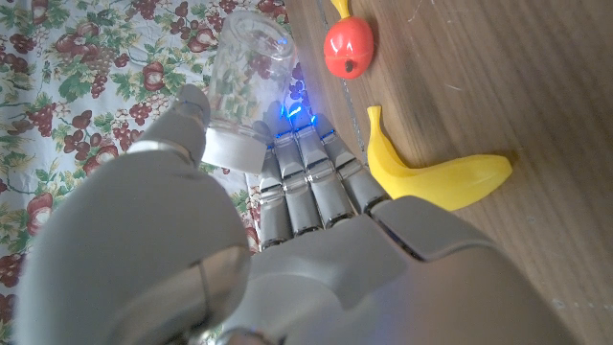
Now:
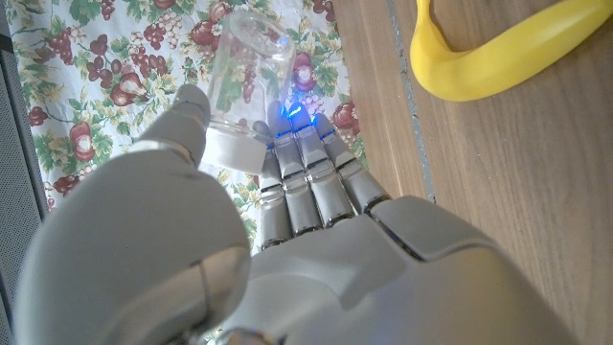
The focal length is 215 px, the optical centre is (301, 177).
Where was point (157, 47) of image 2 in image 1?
[141, 123]
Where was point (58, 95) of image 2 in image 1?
[26, 166]
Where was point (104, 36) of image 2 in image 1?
[89, 112]
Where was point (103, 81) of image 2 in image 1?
[79, 153]
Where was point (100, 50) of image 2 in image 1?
[81, 124]
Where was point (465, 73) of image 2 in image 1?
[411, 192]
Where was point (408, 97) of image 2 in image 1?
hidden
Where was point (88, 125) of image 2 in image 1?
[52, 196]
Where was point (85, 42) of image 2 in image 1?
[68, 117]
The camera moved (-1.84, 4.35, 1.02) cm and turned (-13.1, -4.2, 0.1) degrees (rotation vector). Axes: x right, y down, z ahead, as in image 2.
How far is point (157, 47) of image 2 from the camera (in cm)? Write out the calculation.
Match in image 1: (141, 123)
Lens distortion: small, but non-square pixels can throw off triangulation
Depth ~ 55.3 cm
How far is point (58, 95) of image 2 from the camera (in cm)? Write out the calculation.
Match in image 1: (26, 166)
Lens distortion: small, but non-square pixels can throw off triangulation
Depth ~ 55.5 cm
